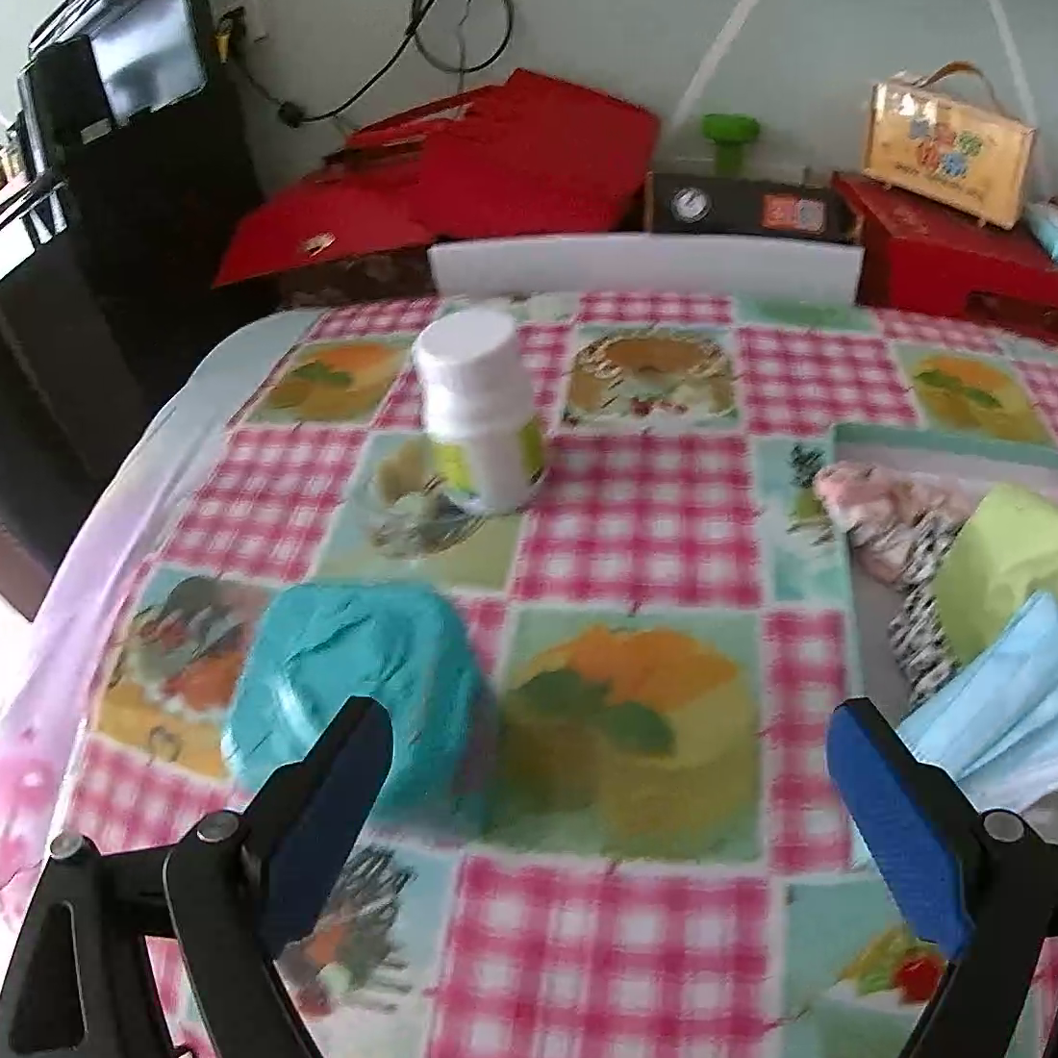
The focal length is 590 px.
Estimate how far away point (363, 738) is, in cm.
9.5
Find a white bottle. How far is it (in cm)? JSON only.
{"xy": [482, 422], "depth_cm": 27.3}
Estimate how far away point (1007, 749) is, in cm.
17.7
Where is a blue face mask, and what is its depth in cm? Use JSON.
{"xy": [1027, 722], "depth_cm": 17.0}
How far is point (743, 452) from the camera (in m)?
0.34
